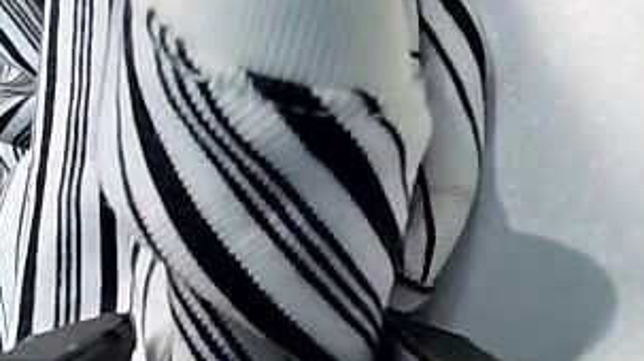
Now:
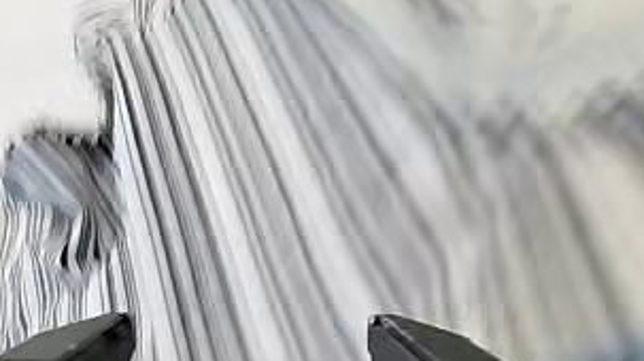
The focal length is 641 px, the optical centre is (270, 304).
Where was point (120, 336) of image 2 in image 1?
on the gripper
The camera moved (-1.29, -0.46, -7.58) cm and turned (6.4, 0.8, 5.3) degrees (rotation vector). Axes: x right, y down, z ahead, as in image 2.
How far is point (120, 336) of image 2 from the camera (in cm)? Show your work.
Same point in image 1: it moves with the camera, so can't triangulate
Depth ≈ 9.5 cm
